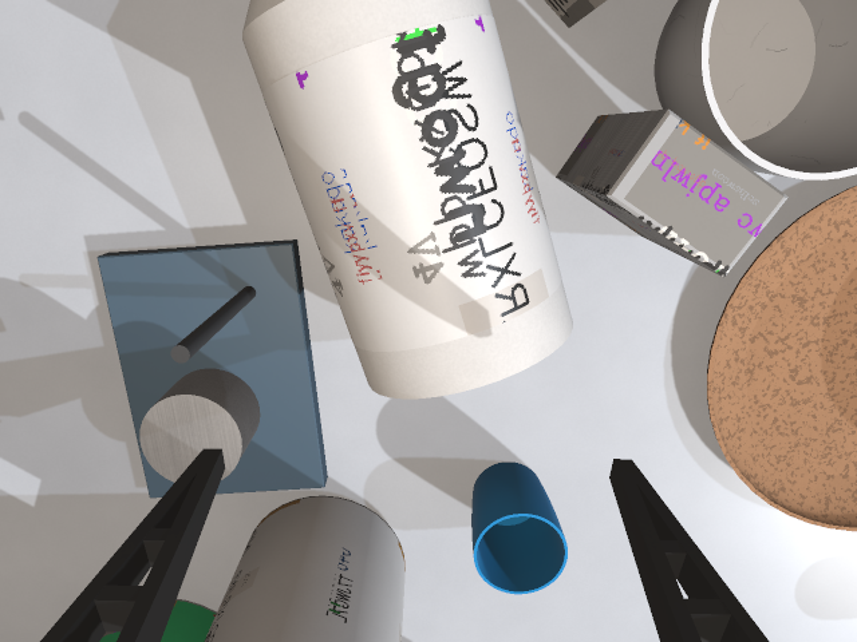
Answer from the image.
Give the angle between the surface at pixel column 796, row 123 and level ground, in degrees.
74
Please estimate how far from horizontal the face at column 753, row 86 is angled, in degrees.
0
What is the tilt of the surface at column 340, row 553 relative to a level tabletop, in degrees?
90
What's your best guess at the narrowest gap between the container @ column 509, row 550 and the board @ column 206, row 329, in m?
0.058
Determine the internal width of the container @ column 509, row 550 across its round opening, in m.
0.030
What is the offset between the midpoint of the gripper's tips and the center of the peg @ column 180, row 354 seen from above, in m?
0.064
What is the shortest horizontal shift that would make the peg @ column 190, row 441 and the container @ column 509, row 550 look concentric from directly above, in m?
0.119
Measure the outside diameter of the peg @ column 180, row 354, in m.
0.005
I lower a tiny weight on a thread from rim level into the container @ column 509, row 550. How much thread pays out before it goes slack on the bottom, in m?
0.037
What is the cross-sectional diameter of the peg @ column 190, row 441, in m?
0.035
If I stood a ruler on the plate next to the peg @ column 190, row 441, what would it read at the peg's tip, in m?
0.025
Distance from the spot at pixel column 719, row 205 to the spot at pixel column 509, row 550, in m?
0.152
